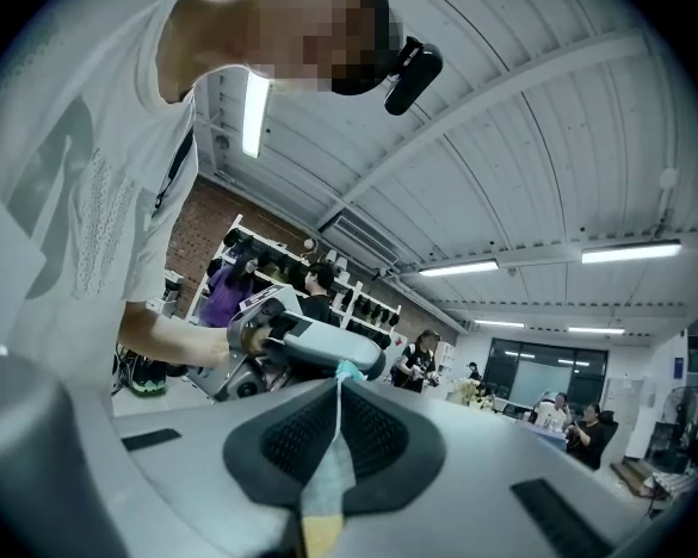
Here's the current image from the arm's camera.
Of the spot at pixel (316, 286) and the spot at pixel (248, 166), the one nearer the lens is the spot at pixel (316, 286).
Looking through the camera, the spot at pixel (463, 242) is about 2.4 m away.
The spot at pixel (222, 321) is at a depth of 1.6 m.
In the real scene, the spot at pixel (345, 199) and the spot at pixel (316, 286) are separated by 1.4 m, point to point.
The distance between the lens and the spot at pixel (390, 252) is 3.1 m.
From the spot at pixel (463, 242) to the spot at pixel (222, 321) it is 3.2 m.
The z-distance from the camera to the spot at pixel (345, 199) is 2.3 m.
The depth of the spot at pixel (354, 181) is 2.2 m.
